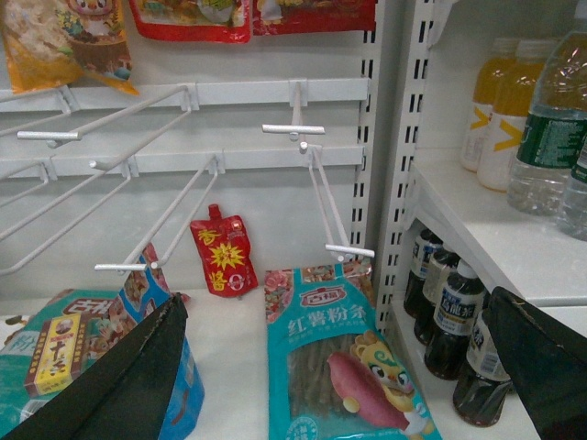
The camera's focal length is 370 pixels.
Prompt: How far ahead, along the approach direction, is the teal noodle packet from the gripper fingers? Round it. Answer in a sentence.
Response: In the pointing direction, the distance still to close between the jaws and the teal noodle packet is 26cm.

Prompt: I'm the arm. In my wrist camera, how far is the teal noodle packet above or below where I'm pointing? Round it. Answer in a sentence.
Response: Viewed through the wrist-mounted camera, the teal noodle packet is displaced vertically from the gripper's boresight by 33cm down.

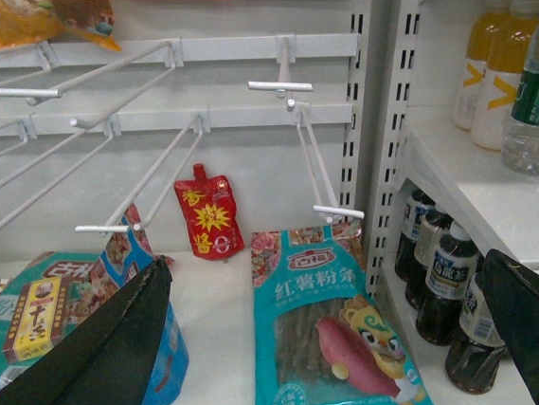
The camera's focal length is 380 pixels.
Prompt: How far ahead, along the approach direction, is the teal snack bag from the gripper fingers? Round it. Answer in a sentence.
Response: In the pointing direction, the distance still to close between the jaws and the teal snack bag is 24cm.

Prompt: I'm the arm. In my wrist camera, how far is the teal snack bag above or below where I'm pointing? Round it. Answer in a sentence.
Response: Viewed through the wrist-mounted camera, the teal snack bag is displaced vertically from the gripper's boresight by 33cm down.

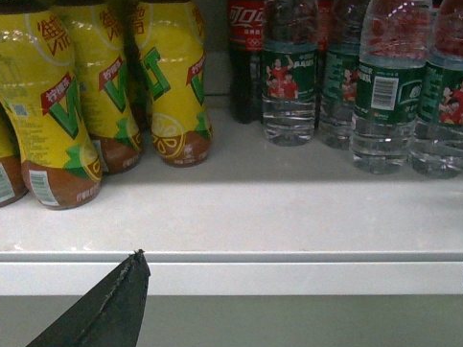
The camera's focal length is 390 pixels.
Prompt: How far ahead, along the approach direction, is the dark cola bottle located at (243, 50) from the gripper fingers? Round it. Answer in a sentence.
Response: In the pointing direction, the distance still to close between the jaws and the dark cola bottle located at (243, 50) is 42cm.

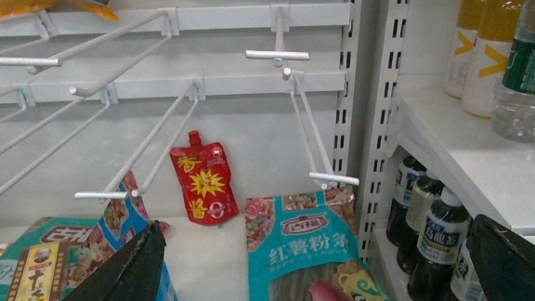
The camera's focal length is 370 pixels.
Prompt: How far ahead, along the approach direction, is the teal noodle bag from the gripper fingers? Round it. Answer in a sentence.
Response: In the pointing direction, the distance still to close between the jaws and the teal noodle bag is 25cm.

